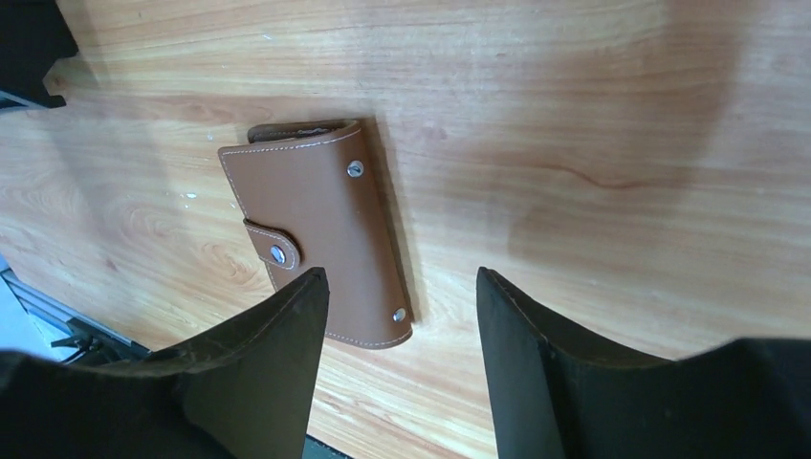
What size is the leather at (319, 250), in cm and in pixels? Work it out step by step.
Real size ≈ 10.9 cm
Opposite edges: (285, 124), (344, 341)
Size in the image = sqrt((344 - 285)^2 + (341 - 124)^2) = 225 px
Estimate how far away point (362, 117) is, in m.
0.16
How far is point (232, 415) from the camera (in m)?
0.07
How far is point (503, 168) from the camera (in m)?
0.14
